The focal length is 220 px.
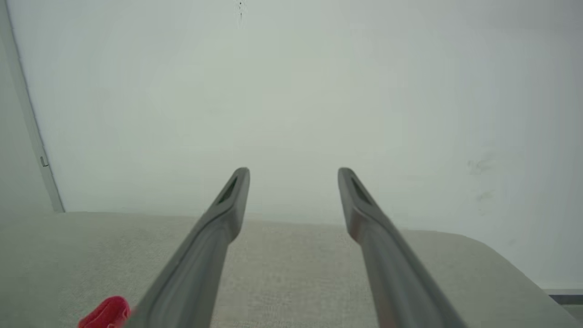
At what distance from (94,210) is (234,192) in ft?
3.297

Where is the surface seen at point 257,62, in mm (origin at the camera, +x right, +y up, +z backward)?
(-87, 264, -593)

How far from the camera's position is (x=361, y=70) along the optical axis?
1.846ft

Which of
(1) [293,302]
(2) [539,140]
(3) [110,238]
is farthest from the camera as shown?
(2) [539,140]

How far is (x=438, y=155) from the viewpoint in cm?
58.7

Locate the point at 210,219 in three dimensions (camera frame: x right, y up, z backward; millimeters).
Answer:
(-28, -20, -78)

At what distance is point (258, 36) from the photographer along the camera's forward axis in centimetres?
57.6

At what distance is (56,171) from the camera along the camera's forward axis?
781 millimetres

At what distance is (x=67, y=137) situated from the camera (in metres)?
0.736

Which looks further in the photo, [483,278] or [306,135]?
[306,135]

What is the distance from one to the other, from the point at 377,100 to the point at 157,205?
2.487ft

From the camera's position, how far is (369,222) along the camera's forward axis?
79 mm

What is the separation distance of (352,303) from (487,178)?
55.2 centimetres

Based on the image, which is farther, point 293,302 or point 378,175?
point 378,175

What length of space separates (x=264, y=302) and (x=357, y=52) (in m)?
0.566

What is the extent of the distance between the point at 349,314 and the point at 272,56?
0.574 m

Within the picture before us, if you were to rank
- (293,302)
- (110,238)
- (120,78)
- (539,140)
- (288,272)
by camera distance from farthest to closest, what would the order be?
(120,78)
(539,140)
(110,238)
(288,272)
(293,302)

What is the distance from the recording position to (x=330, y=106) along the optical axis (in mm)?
594

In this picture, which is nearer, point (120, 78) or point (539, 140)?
point (539, 140)

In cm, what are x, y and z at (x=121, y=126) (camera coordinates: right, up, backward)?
(-53.4, 11.3, -69.7)

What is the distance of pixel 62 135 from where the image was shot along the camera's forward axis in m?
0.737

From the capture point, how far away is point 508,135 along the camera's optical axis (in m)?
0.551

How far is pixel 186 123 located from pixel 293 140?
1.061 ft
